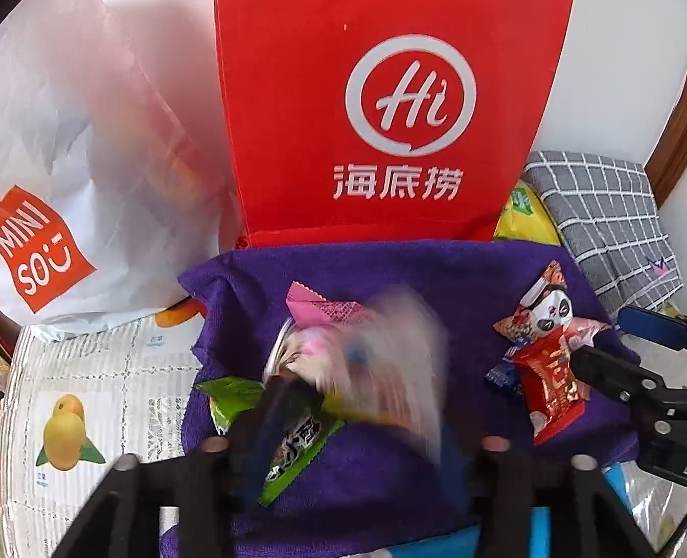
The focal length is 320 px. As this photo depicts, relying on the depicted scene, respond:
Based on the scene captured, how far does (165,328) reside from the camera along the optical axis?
22.4 centimetres

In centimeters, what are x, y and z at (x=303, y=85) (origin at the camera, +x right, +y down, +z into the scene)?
(-2.3, -11.0, 15.2)

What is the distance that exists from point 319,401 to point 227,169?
0.769 ft

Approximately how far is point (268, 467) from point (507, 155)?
0.248 meters

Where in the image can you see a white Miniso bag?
[53, 179]

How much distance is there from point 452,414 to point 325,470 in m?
0.116

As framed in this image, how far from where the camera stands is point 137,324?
0.223 m

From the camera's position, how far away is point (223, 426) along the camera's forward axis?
0.127 metres

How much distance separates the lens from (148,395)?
0.185 metres

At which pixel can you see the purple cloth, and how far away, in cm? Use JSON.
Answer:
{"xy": [410, 276], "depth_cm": 25.9}

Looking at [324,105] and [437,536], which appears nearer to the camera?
[437,536]

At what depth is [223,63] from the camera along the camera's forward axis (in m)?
0.132

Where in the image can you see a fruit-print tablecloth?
(79, 409)

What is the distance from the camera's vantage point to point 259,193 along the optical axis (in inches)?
8.08

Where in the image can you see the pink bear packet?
(385, 353)

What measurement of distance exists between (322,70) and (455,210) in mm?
151

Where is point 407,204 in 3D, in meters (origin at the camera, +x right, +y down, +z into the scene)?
(0.048, -0.057, 0.231)

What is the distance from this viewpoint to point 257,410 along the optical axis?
0.290 feet

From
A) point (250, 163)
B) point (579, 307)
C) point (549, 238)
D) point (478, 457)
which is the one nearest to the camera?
point (478, 457)

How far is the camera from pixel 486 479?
0.204 ft

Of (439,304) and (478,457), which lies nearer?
(478,457)

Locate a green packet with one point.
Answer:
(288, 440)
